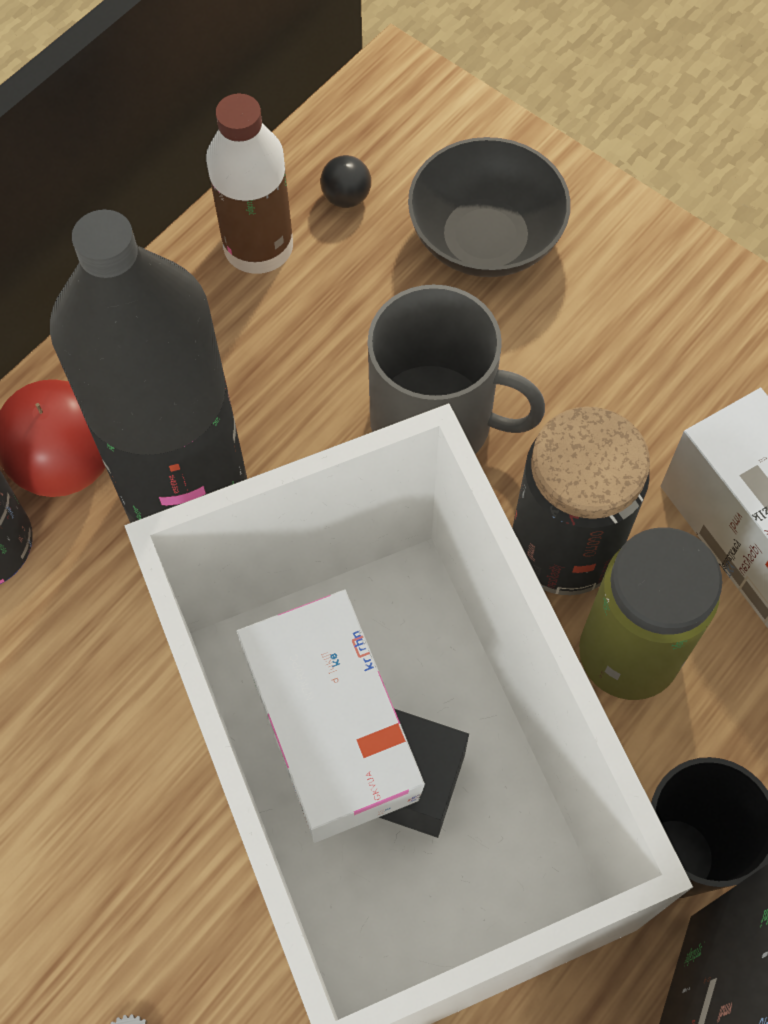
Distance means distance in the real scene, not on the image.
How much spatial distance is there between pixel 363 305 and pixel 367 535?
218mm

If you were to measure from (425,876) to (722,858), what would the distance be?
0.599 feet

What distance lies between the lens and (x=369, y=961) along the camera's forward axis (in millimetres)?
821

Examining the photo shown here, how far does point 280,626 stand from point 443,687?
0.553 ft

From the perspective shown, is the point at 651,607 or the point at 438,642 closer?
the point at 651,607

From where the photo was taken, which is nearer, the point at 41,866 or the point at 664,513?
the point at 41,866

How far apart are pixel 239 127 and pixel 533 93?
1.175 meters

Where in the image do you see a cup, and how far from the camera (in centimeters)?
(714, 821), 82.5 centimeters

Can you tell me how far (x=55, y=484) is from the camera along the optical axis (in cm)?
90.8

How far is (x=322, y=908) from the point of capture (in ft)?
2.735

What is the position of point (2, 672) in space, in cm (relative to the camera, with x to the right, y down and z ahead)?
(-25.5, 10.7, 90.1)

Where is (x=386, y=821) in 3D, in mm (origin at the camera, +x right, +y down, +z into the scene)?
(2, 197, 856)

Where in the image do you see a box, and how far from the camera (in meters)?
(331, 715), 0.749 meters

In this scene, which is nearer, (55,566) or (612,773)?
(612,773)

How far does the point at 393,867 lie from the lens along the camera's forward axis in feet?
2.768

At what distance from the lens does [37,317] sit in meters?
1.059

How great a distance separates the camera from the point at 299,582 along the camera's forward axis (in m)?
0.908

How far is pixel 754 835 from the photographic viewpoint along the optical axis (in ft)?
2.535

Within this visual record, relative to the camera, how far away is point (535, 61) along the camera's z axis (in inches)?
78.67
